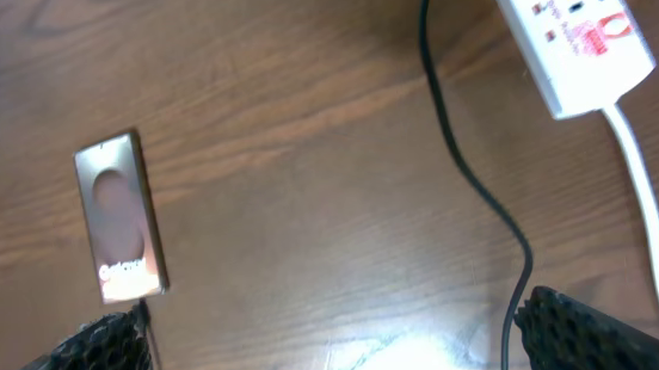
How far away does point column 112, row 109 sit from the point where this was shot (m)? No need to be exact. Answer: 0.39 m.
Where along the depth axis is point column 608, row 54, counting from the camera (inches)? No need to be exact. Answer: 11 in.
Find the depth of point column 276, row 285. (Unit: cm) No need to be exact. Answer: 35 cm.
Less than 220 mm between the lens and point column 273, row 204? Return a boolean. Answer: False
